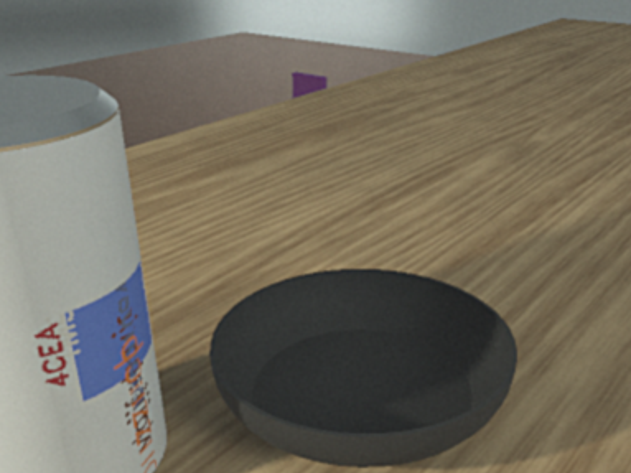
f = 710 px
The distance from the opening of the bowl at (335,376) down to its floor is 2.2 centimetres.
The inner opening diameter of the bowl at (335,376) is 10.4 centimetres.
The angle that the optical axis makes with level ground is 24°.
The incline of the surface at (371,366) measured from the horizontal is 0°.
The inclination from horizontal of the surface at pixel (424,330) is 41°.
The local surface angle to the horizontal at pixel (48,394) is 90°.
